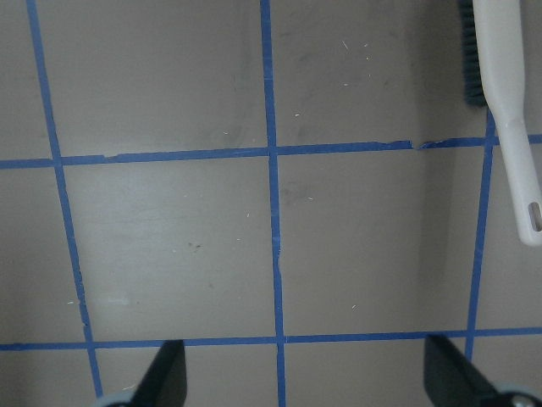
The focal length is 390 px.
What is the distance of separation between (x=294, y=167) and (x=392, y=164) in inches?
4.29

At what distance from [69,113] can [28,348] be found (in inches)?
12.39

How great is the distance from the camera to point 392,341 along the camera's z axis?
49.6 cm

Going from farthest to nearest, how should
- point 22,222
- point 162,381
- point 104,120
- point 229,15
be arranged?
point 22,222 → point 104,120 → point 229,15 → point 162,381

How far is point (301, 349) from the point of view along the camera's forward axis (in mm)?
502

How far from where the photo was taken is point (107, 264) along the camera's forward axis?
0.477 meters

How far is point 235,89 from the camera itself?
41.9 centimetres

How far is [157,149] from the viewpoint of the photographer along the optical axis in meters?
0.438

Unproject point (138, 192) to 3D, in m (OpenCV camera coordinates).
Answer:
(-0.153, -0.015, 0.452)

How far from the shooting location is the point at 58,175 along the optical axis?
448 mm

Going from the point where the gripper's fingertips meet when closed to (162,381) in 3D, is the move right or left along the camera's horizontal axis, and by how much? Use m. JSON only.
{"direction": "left", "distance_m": 0.045}

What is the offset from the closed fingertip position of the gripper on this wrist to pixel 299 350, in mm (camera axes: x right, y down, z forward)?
(23, 129, 342)

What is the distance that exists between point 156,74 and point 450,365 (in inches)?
15.43

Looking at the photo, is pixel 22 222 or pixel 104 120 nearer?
pixel 104 120

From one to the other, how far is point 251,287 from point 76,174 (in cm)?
24.3

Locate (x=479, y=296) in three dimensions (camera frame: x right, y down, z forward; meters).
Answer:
(0.252, 0.111, 0.477)

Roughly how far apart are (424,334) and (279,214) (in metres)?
0.240

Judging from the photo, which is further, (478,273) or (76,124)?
(478,273)

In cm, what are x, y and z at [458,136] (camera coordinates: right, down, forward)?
(20.3, -7.5, 42.7)

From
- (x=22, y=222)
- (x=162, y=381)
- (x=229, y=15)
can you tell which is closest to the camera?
(x=162, y=381)

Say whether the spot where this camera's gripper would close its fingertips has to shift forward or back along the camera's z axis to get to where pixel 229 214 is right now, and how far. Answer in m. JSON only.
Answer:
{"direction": "forward", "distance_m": 0.296}

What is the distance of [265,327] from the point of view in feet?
1.624

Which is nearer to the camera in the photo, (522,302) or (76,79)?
(76,79)

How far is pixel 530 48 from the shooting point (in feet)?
1.315

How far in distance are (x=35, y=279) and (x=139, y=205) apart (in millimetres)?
169

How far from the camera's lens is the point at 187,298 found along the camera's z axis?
0.487m

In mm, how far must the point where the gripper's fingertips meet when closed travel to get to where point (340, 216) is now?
304
